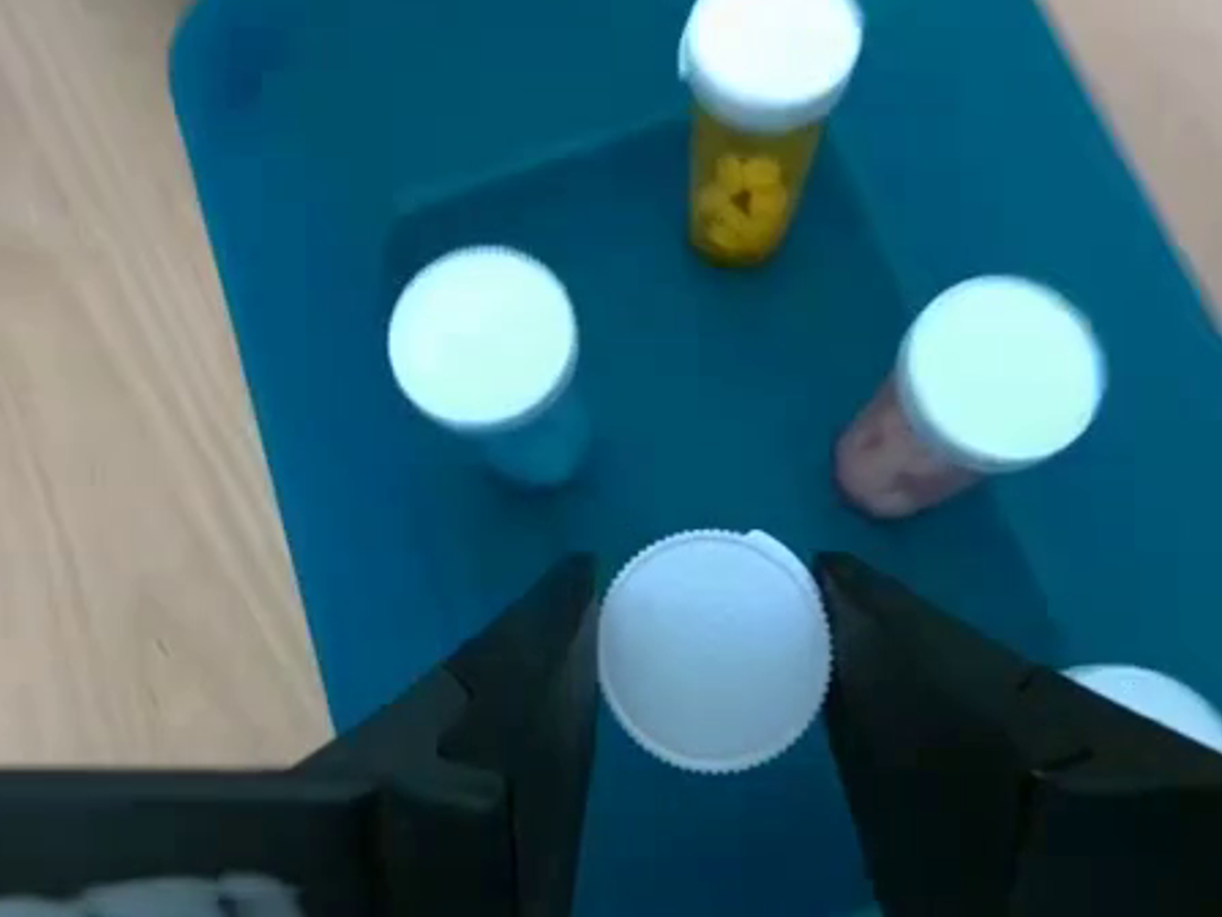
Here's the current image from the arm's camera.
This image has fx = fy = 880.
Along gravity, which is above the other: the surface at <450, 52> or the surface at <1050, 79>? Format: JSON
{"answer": "surface at <1050, 79>"}

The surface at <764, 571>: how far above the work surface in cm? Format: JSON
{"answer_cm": 7.7}

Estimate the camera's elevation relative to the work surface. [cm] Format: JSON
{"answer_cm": 17.7}

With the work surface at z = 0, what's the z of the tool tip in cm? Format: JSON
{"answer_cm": 6.7}

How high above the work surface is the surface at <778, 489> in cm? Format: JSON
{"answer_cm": 0.0}

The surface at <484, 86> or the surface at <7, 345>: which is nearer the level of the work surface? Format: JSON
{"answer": "surface at <7, 345>"}

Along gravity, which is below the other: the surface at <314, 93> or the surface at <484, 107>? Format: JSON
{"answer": "surface at <484, 107>"}

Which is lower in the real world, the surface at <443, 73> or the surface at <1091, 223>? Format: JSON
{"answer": "surface at <443, 73>"}

